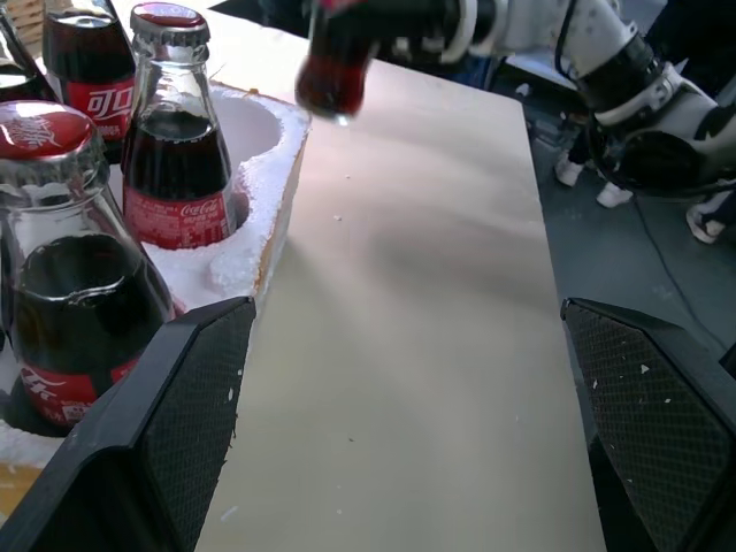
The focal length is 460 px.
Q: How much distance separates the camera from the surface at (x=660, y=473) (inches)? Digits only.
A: 3
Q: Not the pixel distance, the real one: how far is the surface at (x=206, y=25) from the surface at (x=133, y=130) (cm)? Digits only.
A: 5
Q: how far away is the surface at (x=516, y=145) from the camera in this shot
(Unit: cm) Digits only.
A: 57
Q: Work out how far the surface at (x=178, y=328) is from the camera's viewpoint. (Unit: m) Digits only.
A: 0.08
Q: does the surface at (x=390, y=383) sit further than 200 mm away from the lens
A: Yes
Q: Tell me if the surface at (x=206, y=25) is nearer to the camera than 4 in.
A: No
